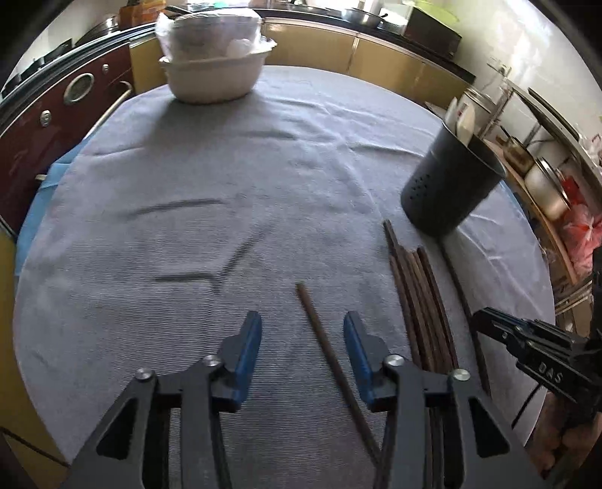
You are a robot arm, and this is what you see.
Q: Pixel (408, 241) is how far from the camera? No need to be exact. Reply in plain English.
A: Roughly 8 in from the viewpoint.
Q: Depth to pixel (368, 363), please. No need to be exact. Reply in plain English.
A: Maybe 3 in.
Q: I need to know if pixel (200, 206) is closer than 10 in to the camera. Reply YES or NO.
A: YES
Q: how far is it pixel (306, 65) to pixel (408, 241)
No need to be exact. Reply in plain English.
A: Somewhere around 42 in.
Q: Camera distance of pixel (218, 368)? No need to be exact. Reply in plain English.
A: Pixel (218, 368) sits about 3 in away.
